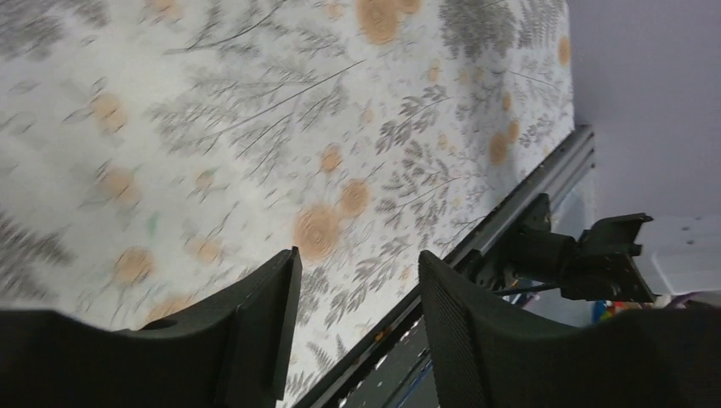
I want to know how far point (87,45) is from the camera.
16.4 cm.
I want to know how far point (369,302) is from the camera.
31.1 cm.
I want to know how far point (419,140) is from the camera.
32.7 cm.
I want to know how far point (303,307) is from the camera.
26.6 cm.
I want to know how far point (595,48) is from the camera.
56.7 cm.
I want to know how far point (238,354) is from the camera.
7.6 cm.
